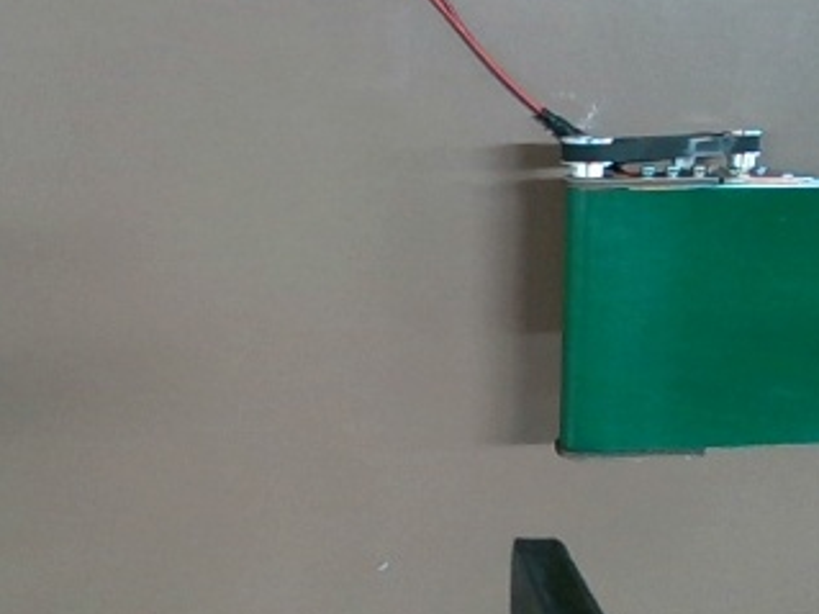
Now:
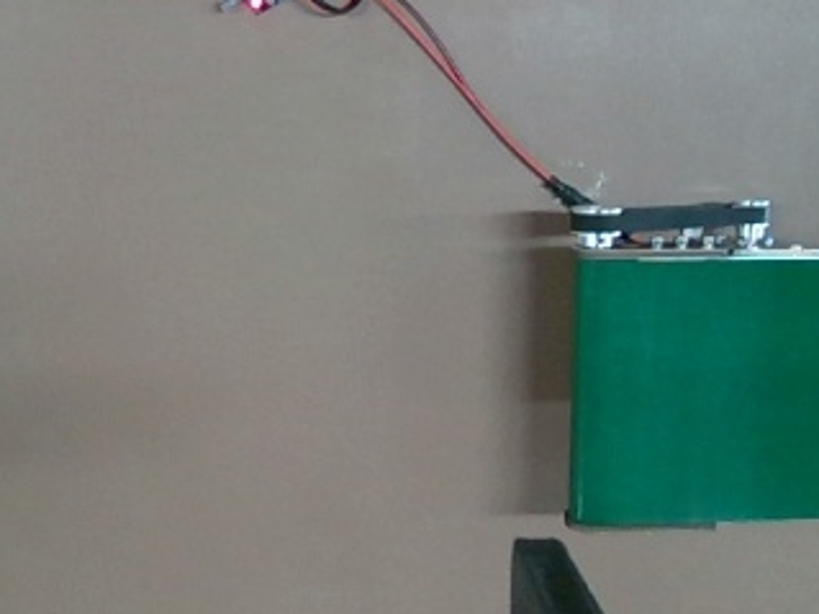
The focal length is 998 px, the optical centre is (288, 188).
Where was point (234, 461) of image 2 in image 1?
[229, 395]
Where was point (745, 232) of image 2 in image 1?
[737, 161]
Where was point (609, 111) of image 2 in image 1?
[601, 42]
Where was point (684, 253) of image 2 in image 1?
[674, 182]
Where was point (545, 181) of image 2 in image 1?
[536, 112]
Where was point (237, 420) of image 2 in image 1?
[231, 355]
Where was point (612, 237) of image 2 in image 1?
[602, 167]
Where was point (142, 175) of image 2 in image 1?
[131, 112]
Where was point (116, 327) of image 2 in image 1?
[109, 264]
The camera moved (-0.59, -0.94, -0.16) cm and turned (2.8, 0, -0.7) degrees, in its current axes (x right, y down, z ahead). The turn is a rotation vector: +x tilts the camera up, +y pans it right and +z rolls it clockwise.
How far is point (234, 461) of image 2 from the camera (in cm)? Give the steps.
In image 1: (229, 395)
Lens distortion: small
Corrected for the turn = (229, 395) rotated by (-2.8, 0, 0.7) degrees = (225, 446)
Shift in y = 446 − 461 = -15 px
Pixels from centre = 446 − 188 = 258 px
Depth = (focal length × move down − pixels from centre × move ahead) / shift = (998 × (-0.94) − 258 × (-0.16)) / (-15) = (-938.12 − (-41.28)) / (-15) = -896.84 / (-15) = 59.8 cm
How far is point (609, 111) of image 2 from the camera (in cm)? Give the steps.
In image 1: (601, 42)
Lens distortion: small
Corrected for the turn = (601, 42) rotated by (-2.8, 0, 0.7) degrees = (601, 95)
Shift in y = 95 − 111 = -16 px
Pixels from centre = 95 − 188 = -93 px
Depth = (focal length × move down − pixels from centre × move ahead) / shift = (998 × (-0.94) − (-93) × (-0.16)) / (-16) = (-938.12 − 14.88) / (-16) = -953 / (-16) = 59.6 cm
